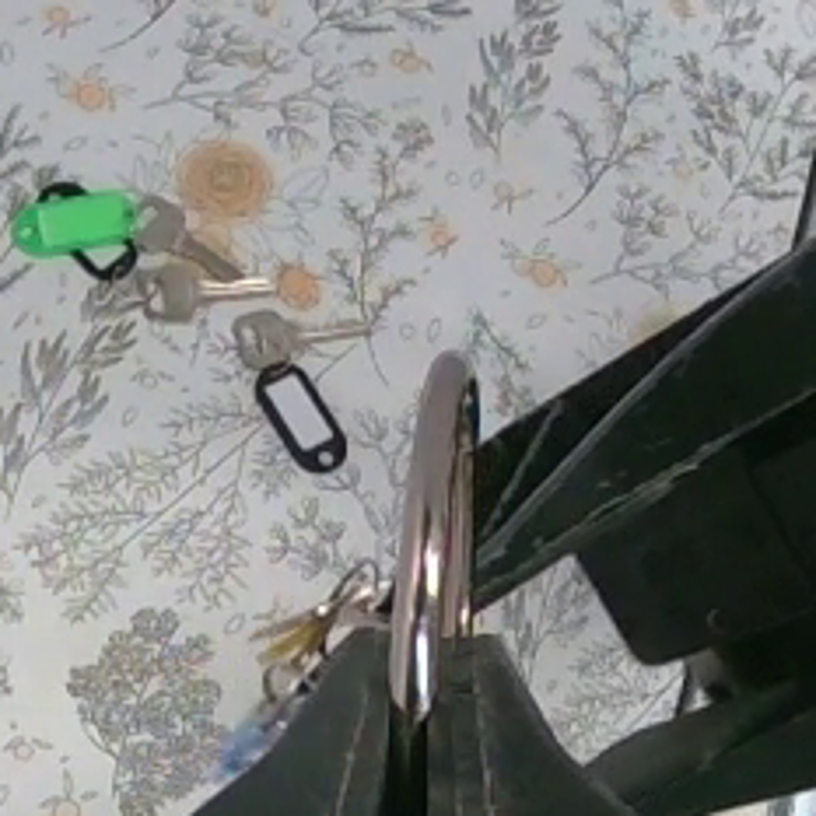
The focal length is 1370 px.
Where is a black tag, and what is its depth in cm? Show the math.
Location: (285, 397)
Endpoints: (271, 370), (333, 471)
Size in pixels = √((333 − 271)² + (471 − 370)²) = 119 px
True size ≈ 4.7 cm
Depth = focal length × true size ÷ size in pixels = 1370 × 4.7 ÷ 119 = 54.1 cm
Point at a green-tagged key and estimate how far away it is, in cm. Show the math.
Location: (85, 222)
Endpoints: (12, 235), (133, 216)
Size in pixels = √((133 − 12)² + (235 − 216)²) = 122 px
True size ≈ 4.7 cm
Depth = focal length × true size ÷ size in pixels = 1370 × 4.7 ÷ 122 = 52.8 cm
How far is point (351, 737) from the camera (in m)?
0.107
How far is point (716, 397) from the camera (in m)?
0.230
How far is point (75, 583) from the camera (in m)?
0.487
